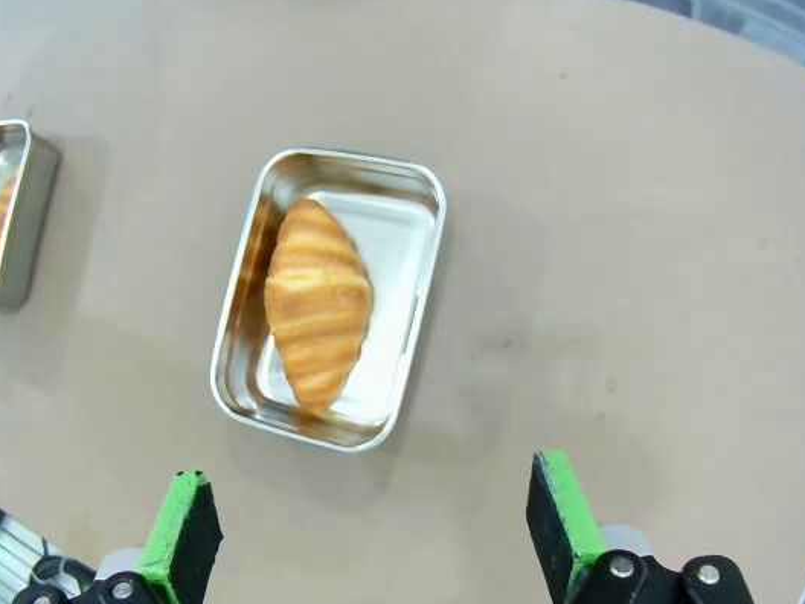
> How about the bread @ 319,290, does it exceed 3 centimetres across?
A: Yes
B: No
A
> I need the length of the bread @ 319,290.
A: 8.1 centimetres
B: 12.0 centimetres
B
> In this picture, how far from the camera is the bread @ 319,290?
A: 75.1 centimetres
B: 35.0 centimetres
B
